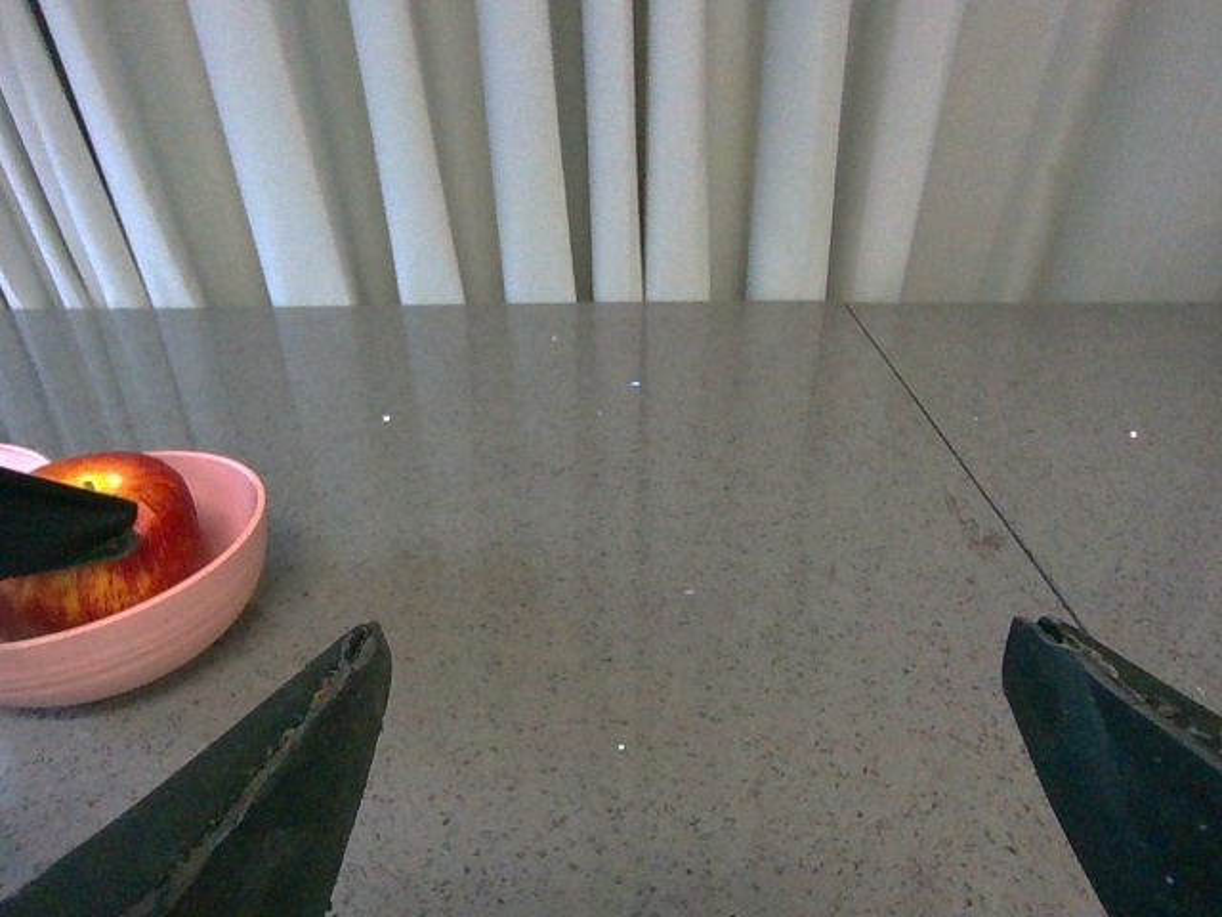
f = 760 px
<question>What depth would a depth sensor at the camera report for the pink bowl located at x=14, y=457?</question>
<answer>0.429 meters</answer>
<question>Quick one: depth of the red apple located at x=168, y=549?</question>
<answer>0.304 meters</answer>
